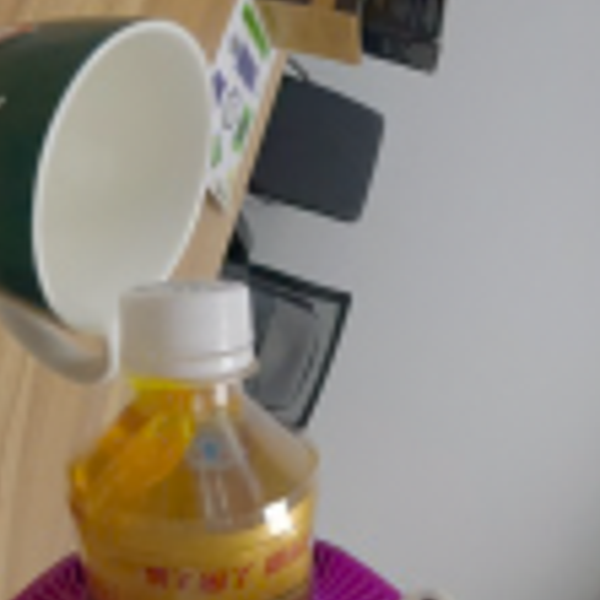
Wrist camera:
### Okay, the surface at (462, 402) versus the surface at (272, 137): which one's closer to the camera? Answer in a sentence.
The surface at (272, 137) is nearer the lens.

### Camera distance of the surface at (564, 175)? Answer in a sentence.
It's about 148 centimetres away.

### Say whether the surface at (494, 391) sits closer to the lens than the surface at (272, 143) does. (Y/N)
N

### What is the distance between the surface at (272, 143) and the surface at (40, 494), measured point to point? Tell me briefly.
approx 116 centimetres

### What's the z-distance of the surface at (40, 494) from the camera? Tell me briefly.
Estimated at 28 centimetres.

